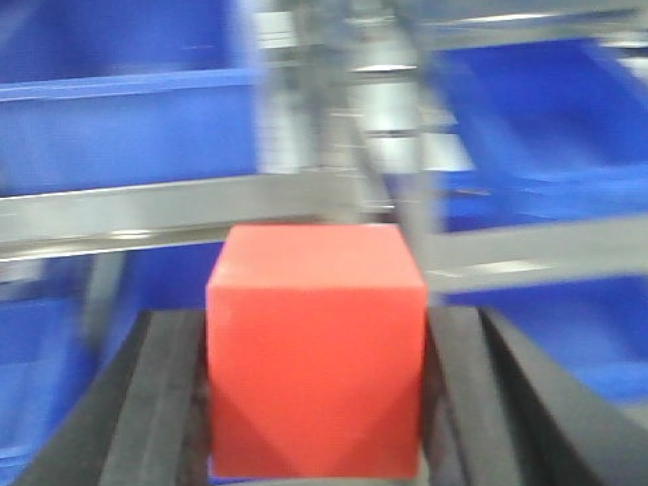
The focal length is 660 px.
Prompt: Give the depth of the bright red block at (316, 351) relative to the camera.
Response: Depth: 10.2 cm.

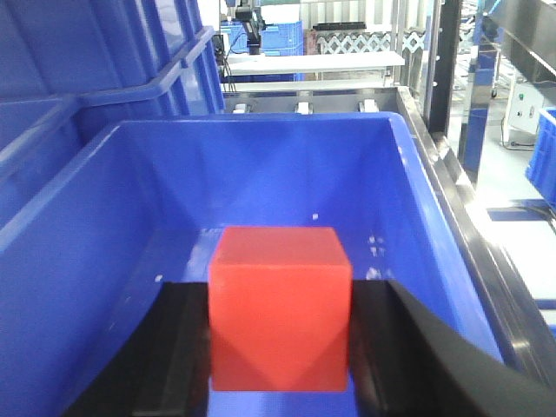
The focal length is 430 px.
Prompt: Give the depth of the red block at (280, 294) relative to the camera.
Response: Depth: 10.5 cm.

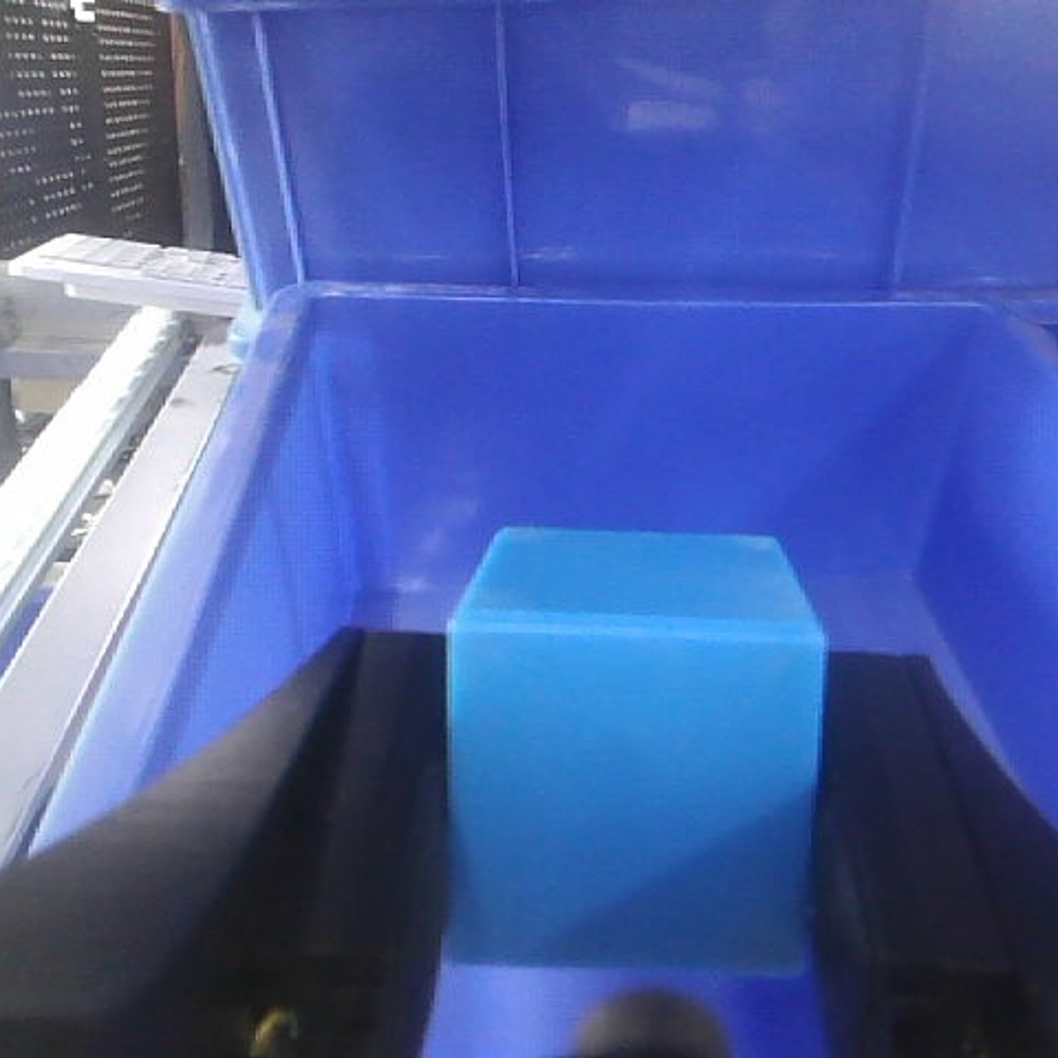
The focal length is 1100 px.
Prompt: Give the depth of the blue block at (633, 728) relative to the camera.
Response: Depth: 10.3 cm.

